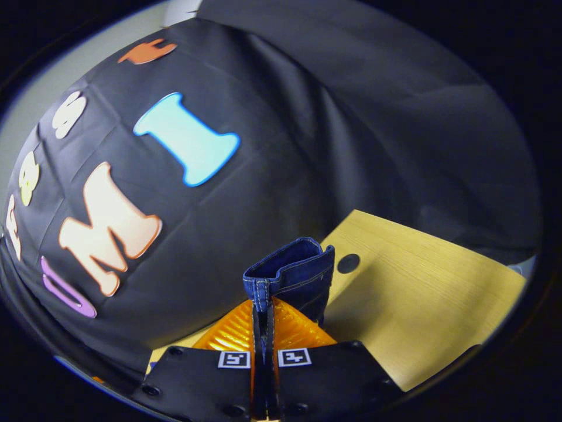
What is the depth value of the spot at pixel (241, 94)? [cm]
39.6
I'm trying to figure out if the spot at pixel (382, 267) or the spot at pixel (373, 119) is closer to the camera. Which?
spot at pixel (382, 267)
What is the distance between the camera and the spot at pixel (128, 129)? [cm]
31.6
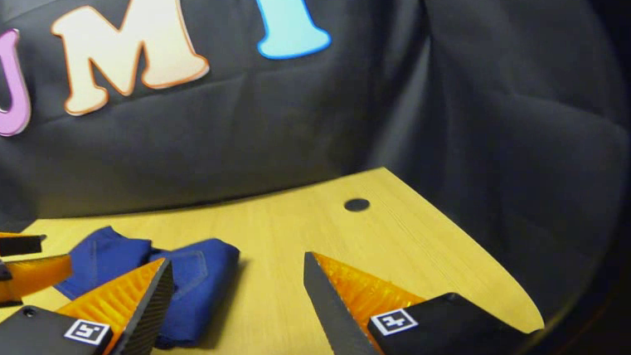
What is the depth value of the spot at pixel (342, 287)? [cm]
12.1
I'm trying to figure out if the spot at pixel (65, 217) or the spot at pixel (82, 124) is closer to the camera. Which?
spot at pixel (82, 124)
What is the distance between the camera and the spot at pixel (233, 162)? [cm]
61.2
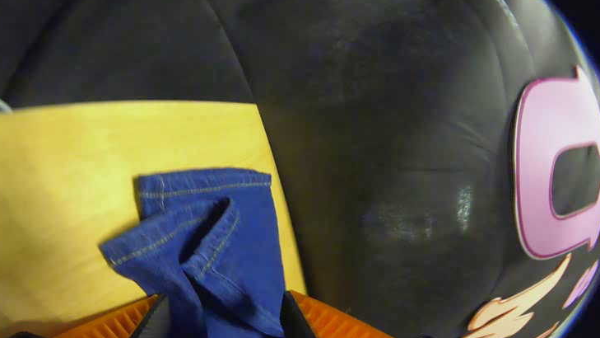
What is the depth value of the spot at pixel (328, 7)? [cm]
26.9
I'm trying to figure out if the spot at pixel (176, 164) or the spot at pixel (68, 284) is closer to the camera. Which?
spot at pixel (68, 284)
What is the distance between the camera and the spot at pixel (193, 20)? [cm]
29.6
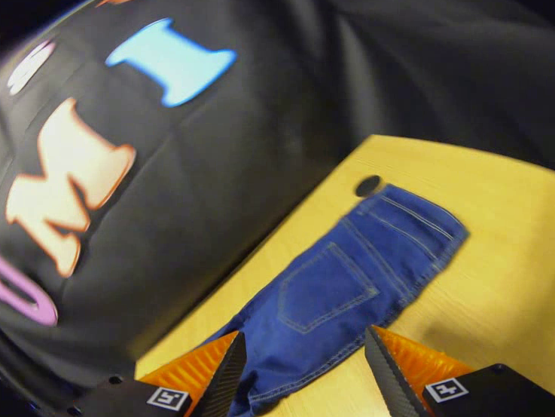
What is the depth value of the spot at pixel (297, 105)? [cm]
49.9
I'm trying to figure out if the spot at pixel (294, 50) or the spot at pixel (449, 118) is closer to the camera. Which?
spot at pixel (294, 50)
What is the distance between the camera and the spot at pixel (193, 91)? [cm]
43.6
